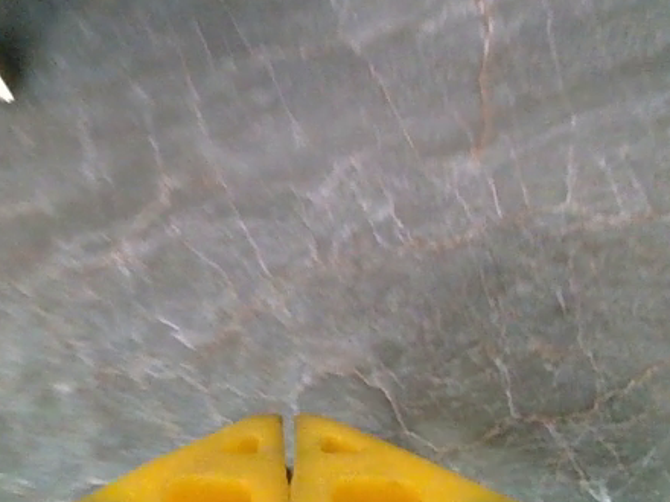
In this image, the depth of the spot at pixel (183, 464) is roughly 0.075 meters.
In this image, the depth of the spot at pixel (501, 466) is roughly 0.126 meters.
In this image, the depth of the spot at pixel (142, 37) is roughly 0.154 meters.
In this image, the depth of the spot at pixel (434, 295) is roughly 0.131 meters.
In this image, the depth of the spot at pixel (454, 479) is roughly 0.073 meters.
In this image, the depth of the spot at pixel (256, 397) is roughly 0.142 meters.
